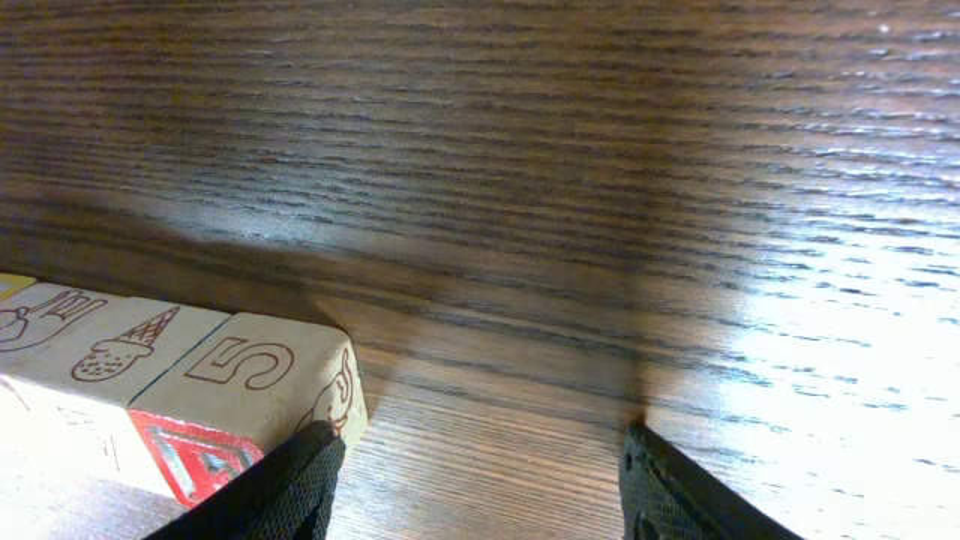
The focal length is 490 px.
[request] how much do i slide the jaws over and up or down so they're lined up on the pale block at (264,380)
[mm]
[reply] left: 40, up: 13
